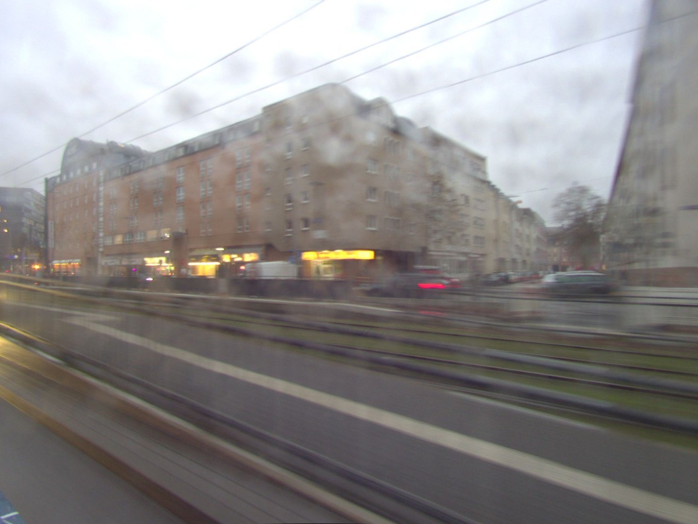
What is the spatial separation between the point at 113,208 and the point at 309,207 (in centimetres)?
4753

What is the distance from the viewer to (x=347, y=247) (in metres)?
41.2

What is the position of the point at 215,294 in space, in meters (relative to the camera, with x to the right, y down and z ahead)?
(-5.92, 1.40, 18.90)

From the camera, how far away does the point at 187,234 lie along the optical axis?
2429 inches

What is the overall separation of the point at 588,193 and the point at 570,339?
48.8m

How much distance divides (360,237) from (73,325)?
34461 mm

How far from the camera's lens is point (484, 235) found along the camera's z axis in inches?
2731

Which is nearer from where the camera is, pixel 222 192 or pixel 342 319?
pixel 342 319

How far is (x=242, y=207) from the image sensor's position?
51851 mm

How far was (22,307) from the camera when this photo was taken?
6.21 meters

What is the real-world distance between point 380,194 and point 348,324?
32.8 meters

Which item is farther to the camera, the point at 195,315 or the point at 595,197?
the point at 595,197

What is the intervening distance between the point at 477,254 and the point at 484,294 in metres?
56.0

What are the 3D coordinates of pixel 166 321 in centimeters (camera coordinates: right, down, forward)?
(-575, 182, 1333)

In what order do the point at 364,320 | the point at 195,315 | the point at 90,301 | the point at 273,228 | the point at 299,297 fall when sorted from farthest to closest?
the point at 273,228 > the point at 90,301 > the point at 299,297 > the point at 195,315 > the point at 364,320

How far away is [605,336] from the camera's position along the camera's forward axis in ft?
31.7

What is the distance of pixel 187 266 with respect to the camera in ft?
202

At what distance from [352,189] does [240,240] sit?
58.4 feet

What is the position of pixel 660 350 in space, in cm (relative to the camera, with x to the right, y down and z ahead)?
(592, 164, 876)

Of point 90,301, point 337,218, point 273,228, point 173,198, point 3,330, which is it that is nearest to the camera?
point 3,330

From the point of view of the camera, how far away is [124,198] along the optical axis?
71.1 meters

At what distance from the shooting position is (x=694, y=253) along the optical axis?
19.8 m

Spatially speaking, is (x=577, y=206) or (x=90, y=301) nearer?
(x=90, y=301)
